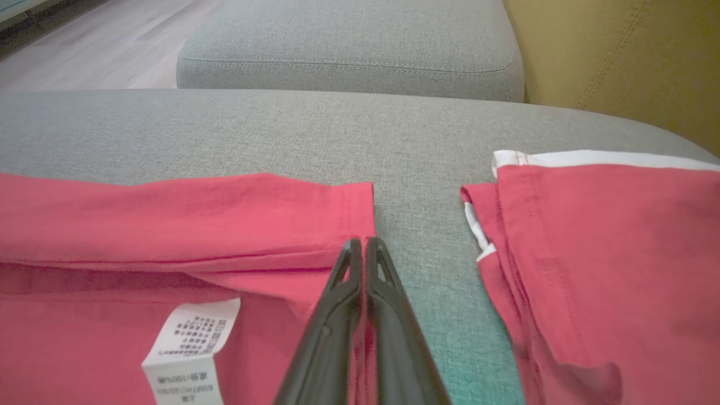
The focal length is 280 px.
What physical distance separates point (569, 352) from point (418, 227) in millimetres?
86

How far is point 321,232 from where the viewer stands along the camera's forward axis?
0.131 m

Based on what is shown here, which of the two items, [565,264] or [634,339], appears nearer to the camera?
[634,339]

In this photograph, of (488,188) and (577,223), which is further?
(488,188)

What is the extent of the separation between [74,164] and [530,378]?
310 mm

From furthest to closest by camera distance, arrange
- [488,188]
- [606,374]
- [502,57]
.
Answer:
[502,57], [488,188], [606,374]

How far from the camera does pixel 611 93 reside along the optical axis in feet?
1.041

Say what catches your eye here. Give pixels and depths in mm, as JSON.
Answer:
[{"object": "grey cushion", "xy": [348, 44], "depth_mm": 375}, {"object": "white care label", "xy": [185, 348], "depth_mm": 96}]

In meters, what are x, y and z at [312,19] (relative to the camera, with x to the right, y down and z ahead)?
(-0.071, -0.302, 0.402)

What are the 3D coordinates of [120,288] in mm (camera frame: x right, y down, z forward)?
(-114, 30, 128)

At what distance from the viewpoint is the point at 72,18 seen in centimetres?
164.2

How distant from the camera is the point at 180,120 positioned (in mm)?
232

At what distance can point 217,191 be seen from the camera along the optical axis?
5.73 inches

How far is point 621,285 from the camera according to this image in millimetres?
97

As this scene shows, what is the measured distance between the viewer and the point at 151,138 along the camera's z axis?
21.4 cm

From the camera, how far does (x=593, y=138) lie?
0.217 m

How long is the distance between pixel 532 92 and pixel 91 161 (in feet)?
1.801

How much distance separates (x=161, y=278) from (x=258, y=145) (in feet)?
0.370
